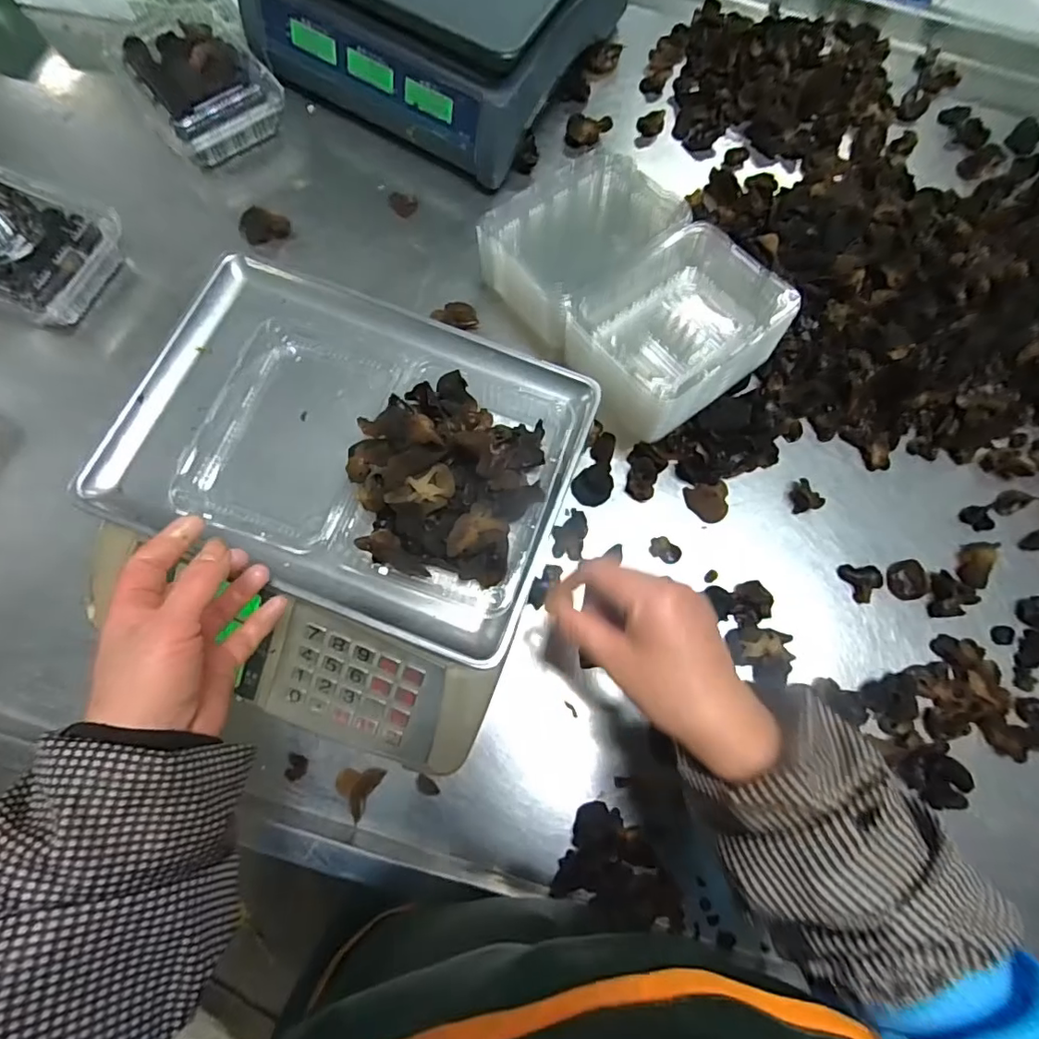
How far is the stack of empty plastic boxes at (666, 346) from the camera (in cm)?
53.1
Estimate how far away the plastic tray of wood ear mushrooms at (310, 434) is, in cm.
40.2
